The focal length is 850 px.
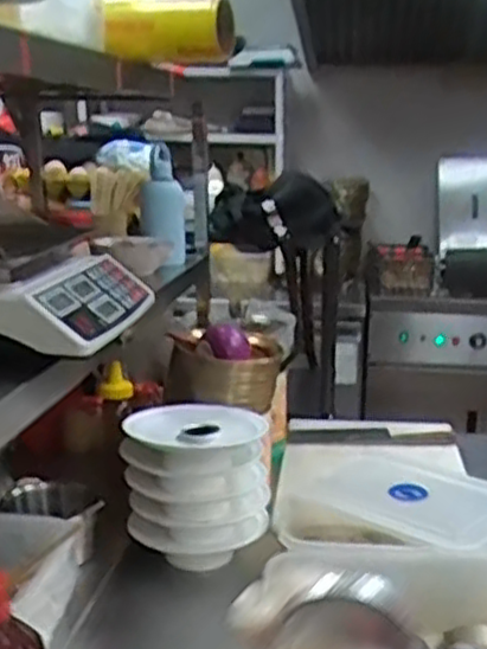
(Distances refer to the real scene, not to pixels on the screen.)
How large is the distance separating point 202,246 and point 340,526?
0.75m

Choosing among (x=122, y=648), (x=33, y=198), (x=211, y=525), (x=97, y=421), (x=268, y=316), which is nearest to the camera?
(x=122, y=648)

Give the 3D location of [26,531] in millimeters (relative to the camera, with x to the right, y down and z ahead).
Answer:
(-263, 252, 1032)

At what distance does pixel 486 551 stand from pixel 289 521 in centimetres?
32.9

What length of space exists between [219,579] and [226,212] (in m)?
0.88

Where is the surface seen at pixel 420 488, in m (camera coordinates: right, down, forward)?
(0.256, 0.238, 1.206)

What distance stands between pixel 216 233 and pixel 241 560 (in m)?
0.81

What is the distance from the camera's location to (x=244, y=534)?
1263 millimetres

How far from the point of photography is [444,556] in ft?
3.32

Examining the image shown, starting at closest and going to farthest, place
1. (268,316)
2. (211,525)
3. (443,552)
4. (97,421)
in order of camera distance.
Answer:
(443,552) → (211,525) → (97,421) → (268,316)

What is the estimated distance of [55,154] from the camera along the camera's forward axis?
1.86 meters

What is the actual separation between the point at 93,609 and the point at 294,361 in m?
1.12

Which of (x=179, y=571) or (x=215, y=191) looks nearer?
(x=179, y=571)

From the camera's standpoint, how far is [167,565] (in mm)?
1191

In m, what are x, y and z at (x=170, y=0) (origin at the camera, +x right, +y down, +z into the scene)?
(-0.099, -0.443, 1.200)

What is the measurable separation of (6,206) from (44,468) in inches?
19.98

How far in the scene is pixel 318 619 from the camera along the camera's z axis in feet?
1.03

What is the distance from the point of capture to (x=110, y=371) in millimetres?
1409

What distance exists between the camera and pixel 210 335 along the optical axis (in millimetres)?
1344

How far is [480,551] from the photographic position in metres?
1.02

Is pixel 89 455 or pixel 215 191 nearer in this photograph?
pixel 89 455

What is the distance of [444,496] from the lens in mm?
1239
